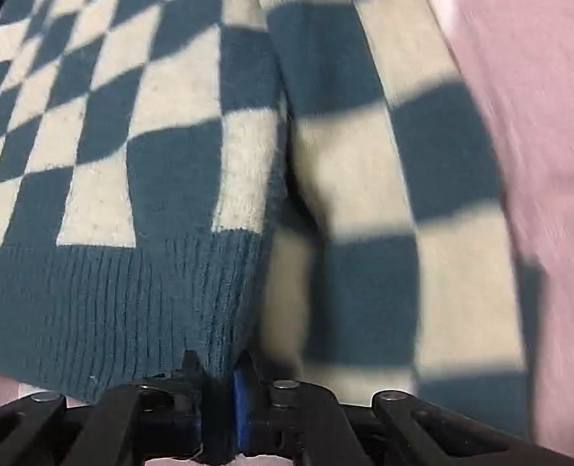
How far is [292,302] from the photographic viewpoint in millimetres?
158

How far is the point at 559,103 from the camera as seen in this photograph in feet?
0.485

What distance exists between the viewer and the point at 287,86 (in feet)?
0.536

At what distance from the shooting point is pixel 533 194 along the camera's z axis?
0.495 feet

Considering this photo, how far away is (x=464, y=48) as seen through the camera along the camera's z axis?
168 mm

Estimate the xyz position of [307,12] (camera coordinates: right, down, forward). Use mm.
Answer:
(9, -79, 165)

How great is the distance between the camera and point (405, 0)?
0.158 metres

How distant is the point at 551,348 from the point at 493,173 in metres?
0.059

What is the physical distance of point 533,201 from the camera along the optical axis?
0.151m

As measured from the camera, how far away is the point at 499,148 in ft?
0.523

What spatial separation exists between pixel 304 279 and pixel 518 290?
71mm

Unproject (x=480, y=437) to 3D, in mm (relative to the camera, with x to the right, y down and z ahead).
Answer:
(35, 35, 76)

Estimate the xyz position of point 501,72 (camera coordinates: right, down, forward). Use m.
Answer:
(0.079, -0.057, 0.160)

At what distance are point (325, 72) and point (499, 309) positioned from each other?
0.095 meters

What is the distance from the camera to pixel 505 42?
160 mm
